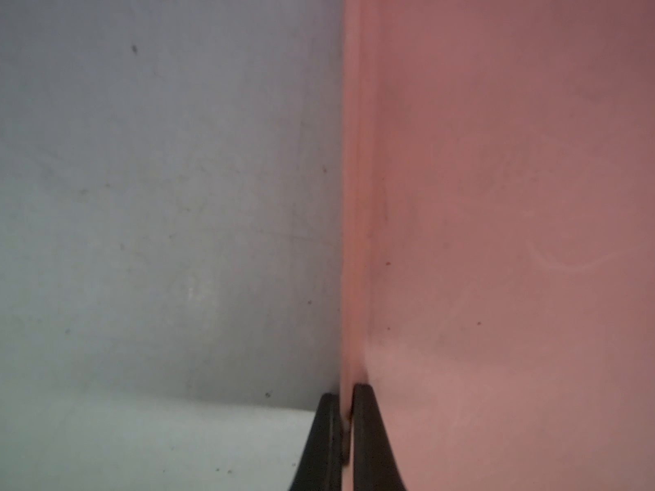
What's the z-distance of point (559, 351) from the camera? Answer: Around 10.0 cm
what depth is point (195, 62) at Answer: Around 6.0 cm
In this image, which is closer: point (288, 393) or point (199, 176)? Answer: Point (199, 176)
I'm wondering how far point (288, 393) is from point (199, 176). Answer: Around 7.1 cm
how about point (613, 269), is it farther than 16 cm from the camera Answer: No
